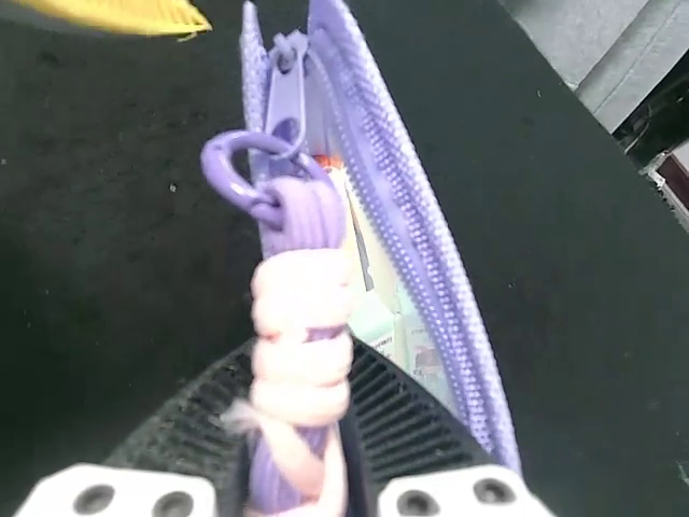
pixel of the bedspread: Bedspread not found.
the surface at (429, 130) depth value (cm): 36.8
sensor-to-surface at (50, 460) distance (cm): 23.2
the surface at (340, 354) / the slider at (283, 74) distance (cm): 7.7
